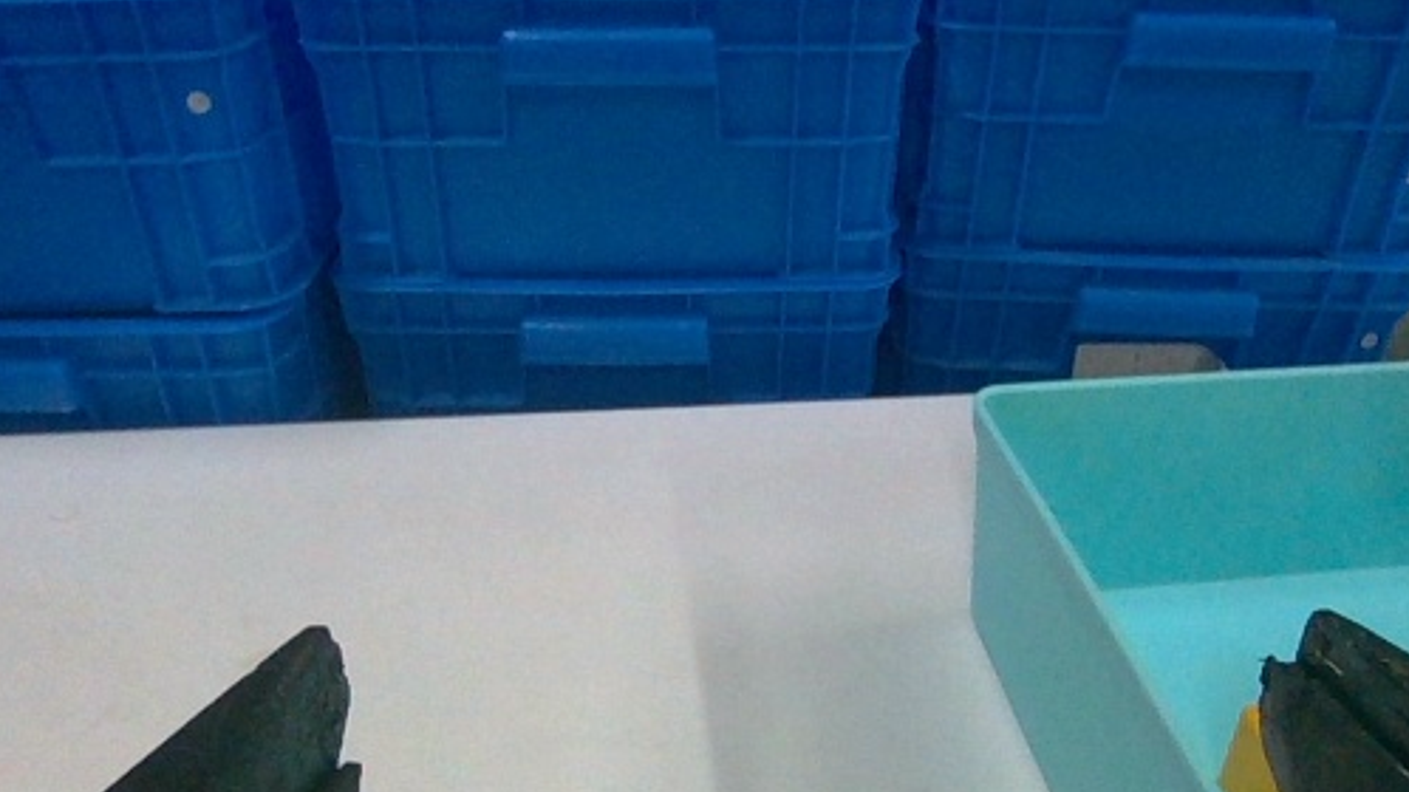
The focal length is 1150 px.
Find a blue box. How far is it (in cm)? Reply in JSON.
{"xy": [485, 343], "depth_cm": 64.1}
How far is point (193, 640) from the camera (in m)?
0.463
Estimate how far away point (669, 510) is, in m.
0.534
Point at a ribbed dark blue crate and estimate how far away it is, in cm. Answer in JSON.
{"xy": [680, 123], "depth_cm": 57.9}
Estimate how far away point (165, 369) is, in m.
0.589
